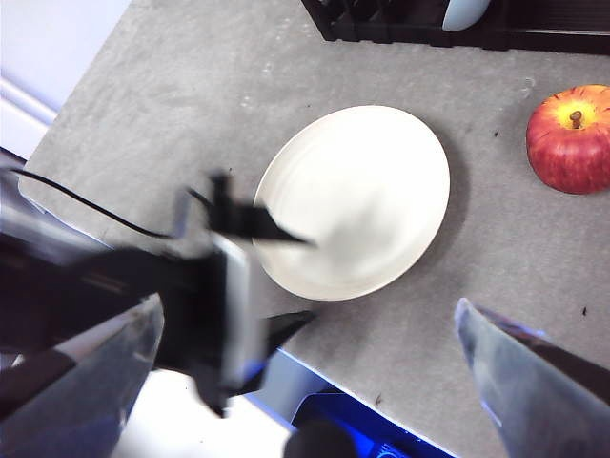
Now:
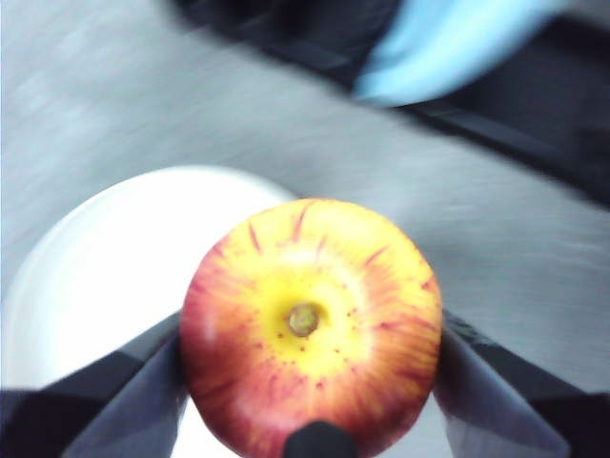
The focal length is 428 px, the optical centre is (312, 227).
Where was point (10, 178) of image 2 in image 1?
[240, 154]
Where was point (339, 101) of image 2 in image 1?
[428, 53]
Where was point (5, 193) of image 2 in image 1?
[238, 162]
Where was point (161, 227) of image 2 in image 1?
[326, 156]
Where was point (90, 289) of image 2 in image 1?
[291, 198]
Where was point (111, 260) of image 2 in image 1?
[301, 181]
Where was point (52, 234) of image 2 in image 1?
[267, 175]
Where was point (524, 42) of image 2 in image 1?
out of view
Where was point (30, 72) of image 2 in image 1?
[240, 96]
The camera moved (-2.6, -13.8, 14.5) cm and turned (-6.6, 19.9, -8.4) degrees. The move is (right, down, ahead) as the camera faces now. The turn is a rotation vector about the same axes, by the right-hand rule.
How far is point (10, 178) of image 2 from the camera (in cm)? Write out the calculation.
Match in image 1: (240, 154)
Lens distortion: small
With the camera's turn undone = (240, 154) rotated by (6.6, -19.9, 8.4) degrees = (84, 65)
Parallax in y = 65 - 178 = -113 px
Pixels from centre = 65 - 227 = -162 px
Depth = (focal length · move down - pixels from centre · move ahead) / parallax = (428 · (-13.8) - (-162) · 14.5) / (-113) = (-5906.4 - (-2349)) / (-113) = -3557.4 / (-113) = 31.5 cm
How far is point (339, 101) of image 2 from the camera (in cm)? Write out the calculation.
Match in image 1: (428, 53)
Lens distortion: small
With the camera's turn undone = (428, 53) rotated by (6.6, -19.9, 8.4) degrees = (307, 10)
Parallax in y = 10 - 101 = -91 px
Pixels from centre = 10 - 227 = -217 px
Depth = (focal length · move down - pixels from centre · move ahead) / parallax = (428 · (-13.8) - (-217) · 14.5) / (-91) = (-5906.4 - (-3146.5)) / (-91) = -2759.9 / (-91) = 30.3 cm
